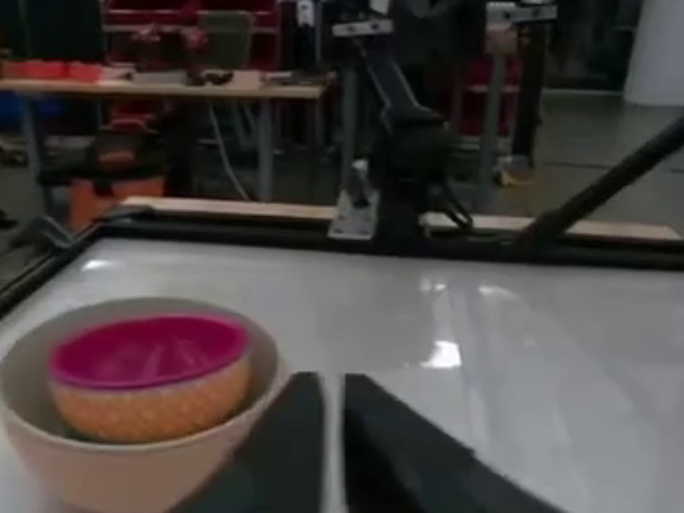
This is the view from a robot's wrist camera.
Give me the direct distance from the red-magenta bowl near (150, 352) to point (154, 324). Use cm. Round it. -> Approx. 3 cm.
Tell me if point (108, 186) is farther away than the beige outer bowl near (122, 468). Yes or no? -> Yes.
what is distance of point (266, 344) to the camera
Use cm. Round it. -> Approx. 40 cm.
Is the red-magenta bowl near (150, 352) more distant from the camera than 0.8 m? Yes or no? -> No.
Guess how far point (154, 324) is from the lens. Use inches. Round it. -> Approx. 17 in.
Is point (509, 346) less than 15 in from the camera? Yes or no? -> No.
